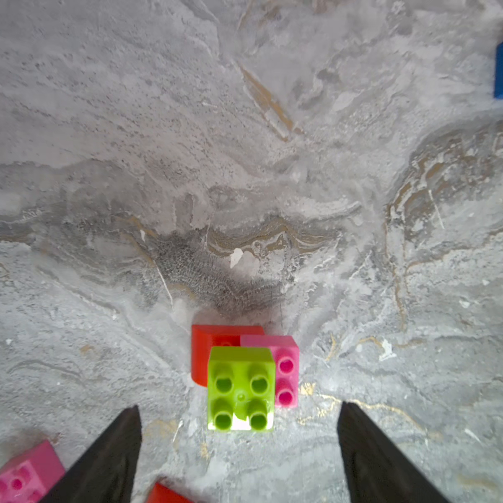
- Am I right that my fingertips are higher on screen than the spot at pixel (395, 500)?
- Yes.
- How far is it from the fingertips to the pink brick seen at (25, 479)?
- 16.6 centimeters.
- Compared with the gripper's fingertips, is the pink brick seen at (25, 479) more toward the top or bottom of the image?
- Bottom.
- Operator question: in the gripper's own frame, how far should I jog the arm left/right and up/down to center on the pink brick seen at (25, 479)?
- 12.9 centimeters to the left; 10.0 centimeters down.
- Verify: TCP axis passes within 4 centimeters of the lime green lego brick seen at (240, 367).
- Yes.
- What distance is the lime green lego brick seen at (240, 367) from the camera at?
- 13.2 centimeters.
